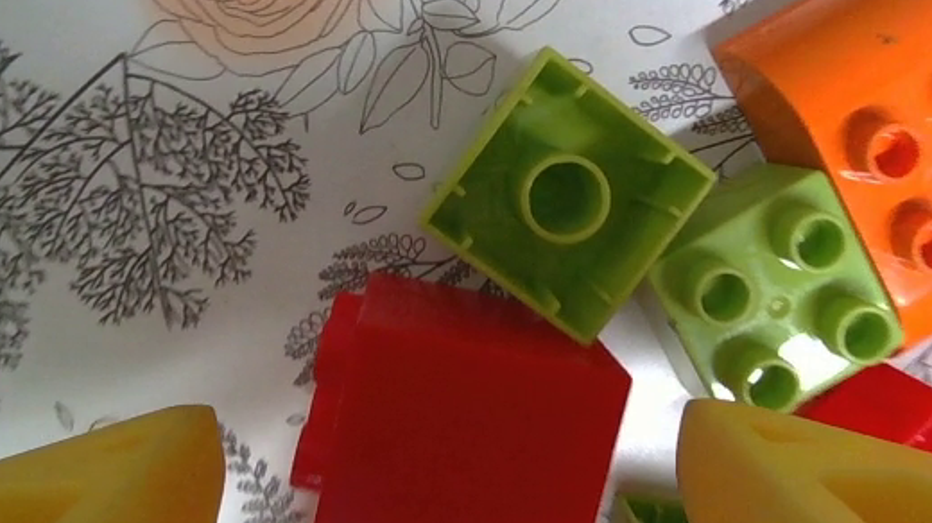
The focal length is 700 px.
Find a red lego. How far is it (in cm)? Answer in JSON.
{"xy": [457, 436], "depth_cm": 9.3}
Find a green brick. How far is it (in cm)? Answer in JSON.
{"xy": [569, 194], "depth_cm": 10.6}
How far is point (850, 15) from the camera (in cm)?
10.9
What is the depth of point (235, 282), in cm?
12.2
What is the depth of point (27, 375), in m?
0.122
